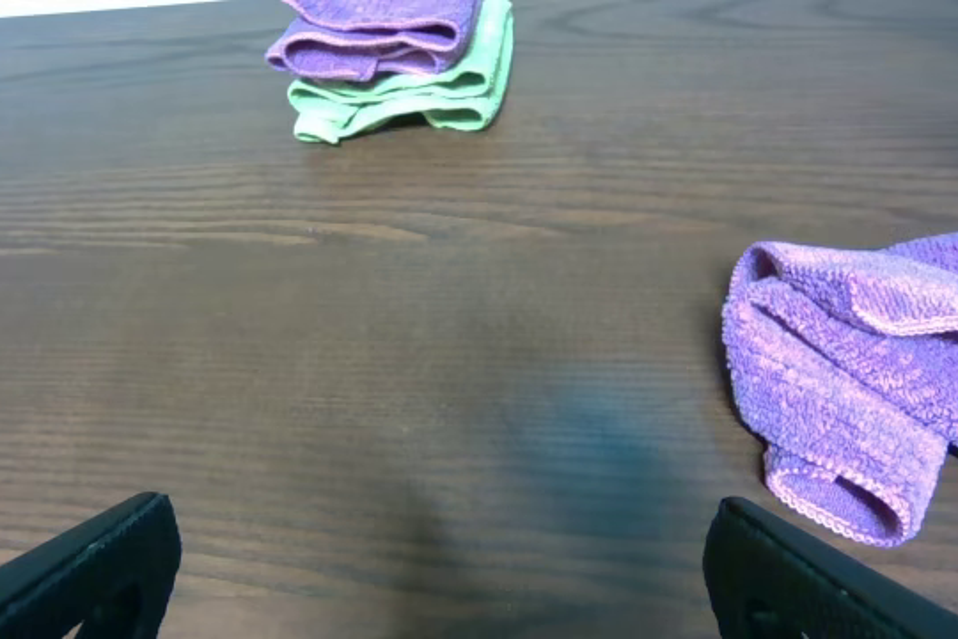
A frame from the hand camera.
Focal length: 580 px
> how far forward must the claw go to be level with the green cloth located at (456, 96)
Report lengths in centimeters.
Roughly 31.5 centimeters.
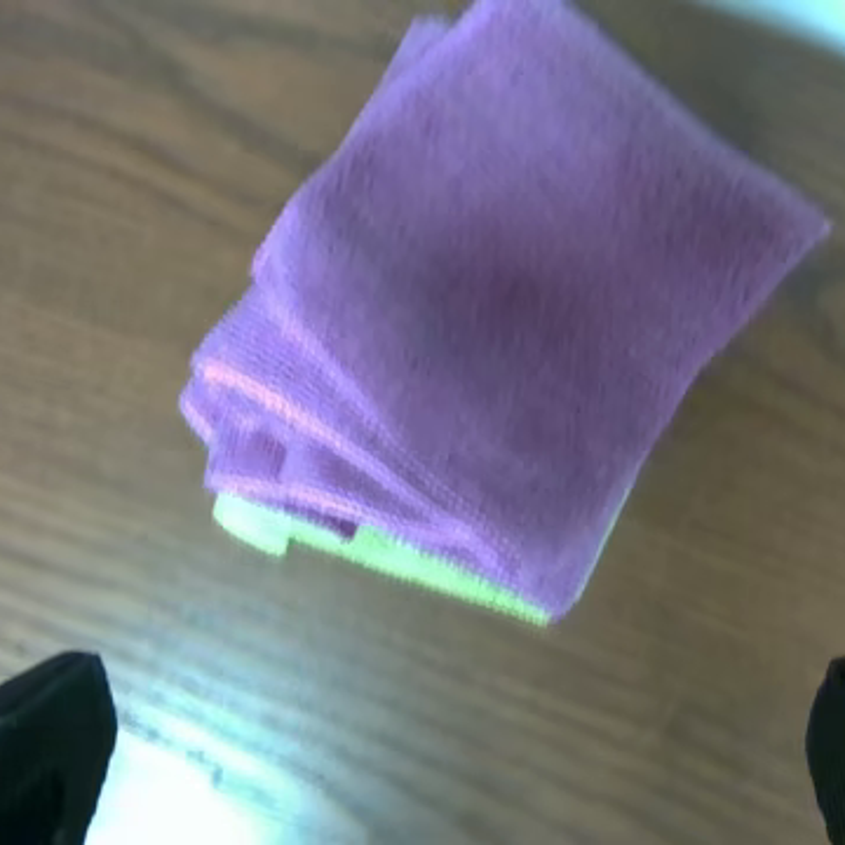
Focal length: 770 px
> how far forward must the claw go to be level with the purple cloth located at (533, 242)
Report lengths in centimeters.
Roughly 15.6 centimeters.
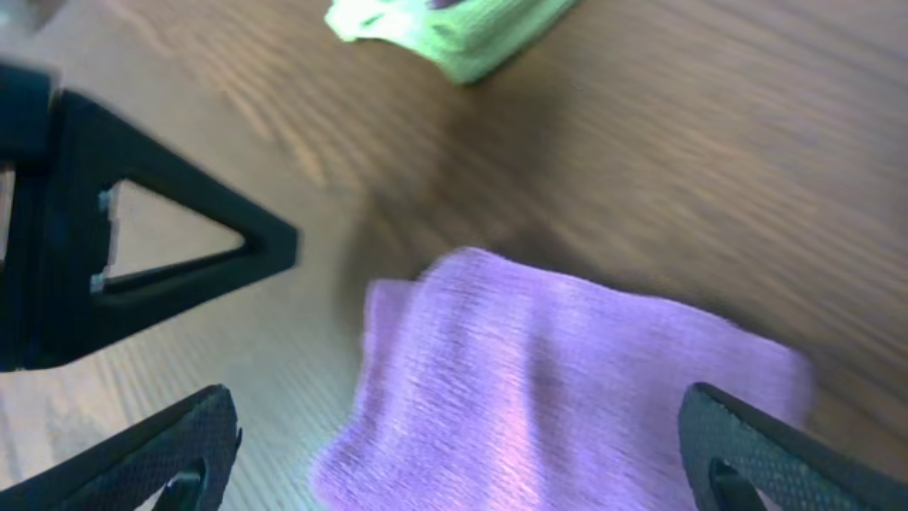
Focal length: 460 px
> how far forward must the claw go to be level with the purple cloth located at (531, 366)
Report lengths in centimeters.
Roughly 6.1 centimeters.
